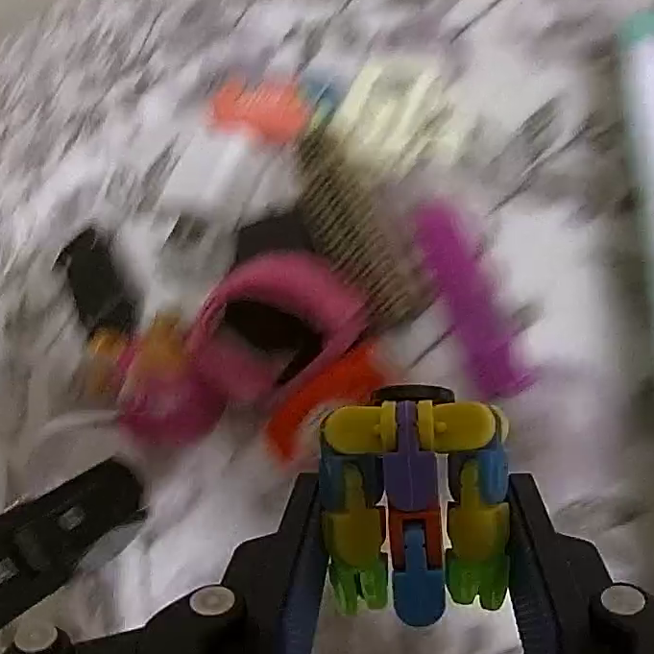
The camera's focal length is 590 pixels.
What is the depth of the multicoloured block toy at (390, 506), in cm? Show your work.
Physical size ≈ 3.4 cm
Edges: (322, 507), (507, 505)
Size in the image = √((507 − 322)² + (507 − 505)²) = 185 px
Distance from the camera = focal length × physical size ÷ size in the image = 590 × 3.4 ÷ 185 = 10.8 cm
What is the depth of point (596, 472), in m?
0.174
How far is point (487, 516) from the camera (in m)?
0.104
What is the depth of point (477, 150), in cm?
23.5
